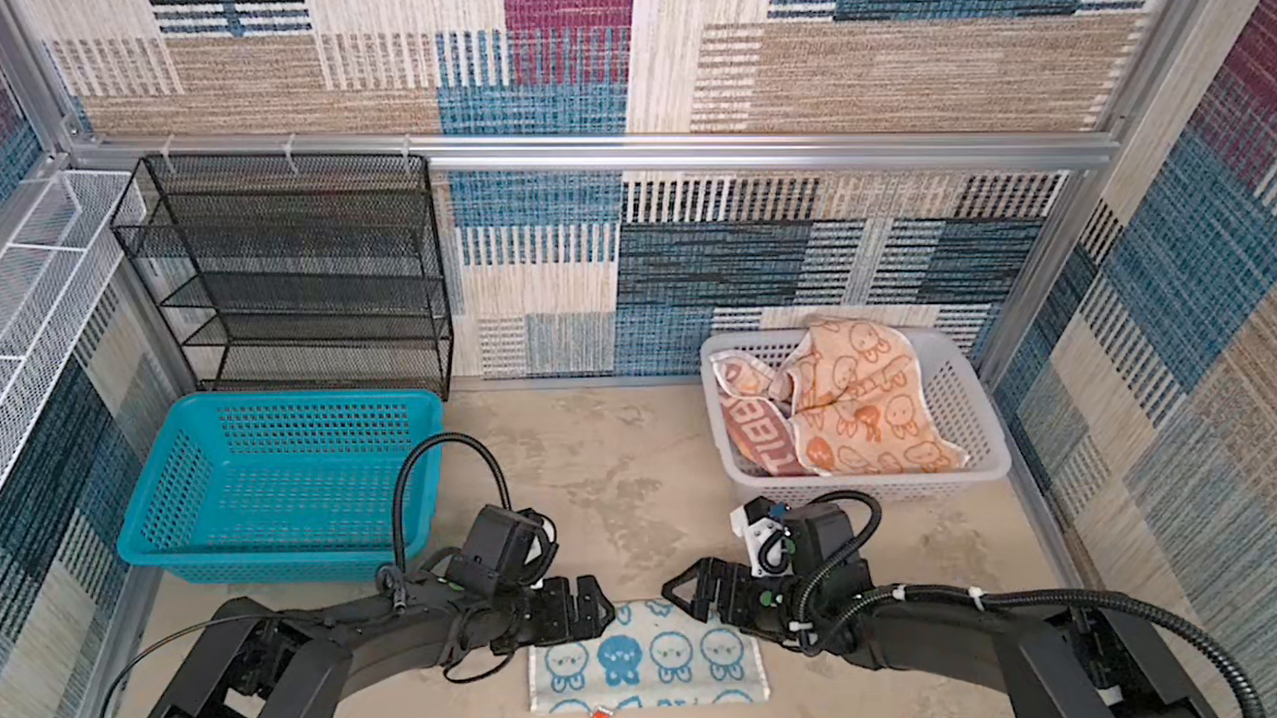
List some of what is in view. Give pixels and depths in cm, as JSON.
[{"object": "orange and cream towel", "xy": [863, 407], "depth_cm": 114.0}, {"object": "white plastic laundry basket", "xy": [964, 371], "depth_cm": 110.6}, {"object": "aluminium frame post", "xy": [1045, 315], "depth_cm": 112.2}, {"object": "black wire shelf rack", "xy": [271, 270], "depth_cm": 111.3}]
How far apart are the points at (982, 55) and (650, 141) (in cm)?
36.5
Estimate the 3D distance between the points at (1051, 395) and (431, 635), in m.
0.92
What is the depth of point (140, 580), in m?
1.08
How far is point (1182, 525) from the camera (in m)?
0.89
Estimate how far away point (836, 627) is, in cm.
70.8
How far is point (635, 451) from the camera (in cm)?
115.4
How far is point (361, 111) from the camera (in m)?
0.94
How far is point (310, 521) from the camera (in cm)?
108.6
